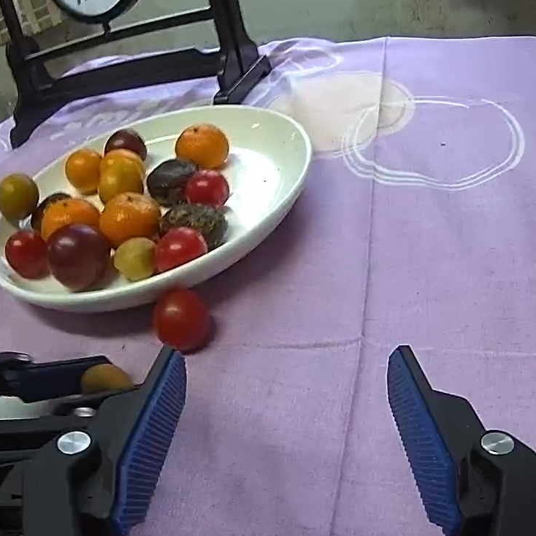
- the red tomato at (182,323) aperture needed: 2.9 cm
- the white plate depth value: 35.1 cm
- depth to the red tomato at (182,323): 22.1 cm
